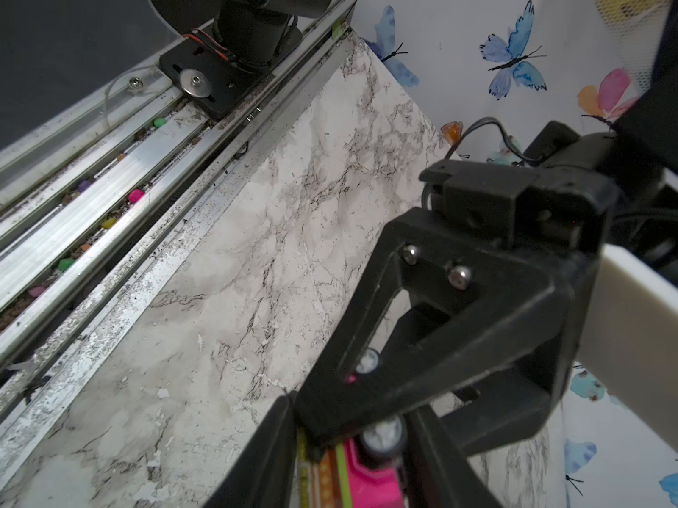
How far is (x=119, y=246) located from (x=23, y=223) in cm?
5.6

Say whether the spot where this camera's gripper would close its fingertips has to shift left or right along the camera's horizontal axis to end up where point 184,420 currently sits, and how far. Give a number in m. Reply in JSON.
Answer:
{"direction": "left", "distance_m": 0.124}

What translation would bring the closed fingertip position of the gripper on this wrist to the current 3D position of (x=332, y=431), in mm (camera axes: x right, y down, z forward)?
(-4, -4, -17)

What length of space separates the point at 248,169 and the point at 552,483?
66.2 centimetres

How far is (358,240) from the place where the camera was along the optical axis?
1.231 ft

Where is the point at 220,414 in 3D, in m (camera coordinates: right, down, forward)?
(-0.100, 0.126, 0.241)

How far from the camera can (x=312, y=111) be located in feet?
1.273

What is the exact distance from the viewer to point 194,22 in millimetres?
297

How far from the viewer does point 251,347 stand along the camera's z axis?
268mm

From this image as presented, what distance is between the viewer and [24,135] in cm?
21.4

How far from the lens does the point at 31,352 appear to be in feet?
0.661

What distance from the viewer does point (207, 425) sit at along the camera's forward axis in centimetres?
23.4

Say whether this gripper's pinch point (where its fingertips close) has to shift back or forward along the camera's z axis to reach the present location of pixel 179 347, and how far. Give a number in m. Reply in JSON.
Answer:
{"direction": "forward", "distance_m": 0.142}

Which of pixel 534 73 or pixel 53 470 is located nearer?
pixel 53 470

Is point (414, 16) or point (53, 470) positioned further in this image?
point (414, 16)

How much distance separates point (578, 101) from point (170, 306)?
70.3 cm

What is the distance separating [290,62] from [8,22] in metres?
0.261

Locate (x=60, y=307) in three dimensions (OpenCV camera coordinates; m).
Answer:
(-0.206, 0.037, 0.212)

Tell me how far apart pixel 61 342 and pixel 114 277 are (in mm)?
54

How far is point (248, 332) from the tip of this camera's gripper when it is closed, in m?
0.196

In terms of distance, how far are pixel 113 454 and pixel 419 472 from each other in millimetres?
231

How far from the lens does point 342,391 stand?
84 millimetres

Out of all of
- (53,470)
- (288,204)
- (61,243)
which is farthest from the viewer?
(288,204)

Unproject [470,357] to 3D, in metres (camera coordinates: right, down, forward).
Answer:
(0.036, 0.026, 0.078)

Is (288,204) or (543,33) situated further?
(543,33)

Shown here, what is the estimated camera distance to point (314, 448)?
0.082 metres

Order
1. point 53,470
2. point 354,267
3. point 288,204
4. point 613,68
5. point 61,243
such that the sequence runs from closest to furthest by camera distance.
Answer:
point 53,470, point 61,243, point 288,204, point 354,267, point 613,68
